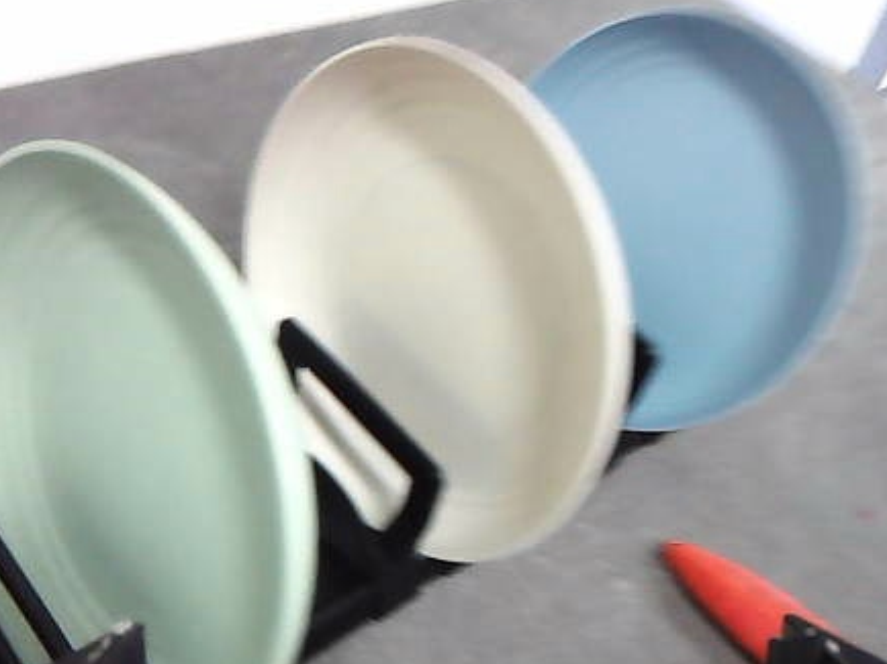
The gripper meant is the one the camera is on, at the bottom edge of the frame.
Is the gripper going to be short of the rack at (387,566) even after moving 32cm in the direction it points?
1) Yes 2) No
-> 2
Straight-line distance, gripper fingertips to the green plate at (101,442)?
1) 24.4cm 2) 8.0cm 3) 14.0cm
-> 1
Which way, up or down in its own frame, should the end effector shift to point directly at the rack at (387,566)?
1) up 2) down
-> 2
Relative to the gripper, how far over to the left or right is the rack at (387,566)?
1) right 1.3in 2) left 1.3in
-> 2
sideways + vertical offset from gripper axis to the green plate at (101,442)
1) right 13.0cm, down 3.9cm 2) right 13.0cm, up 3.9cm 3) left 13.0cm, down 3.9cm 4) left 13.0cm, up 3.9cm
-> 3
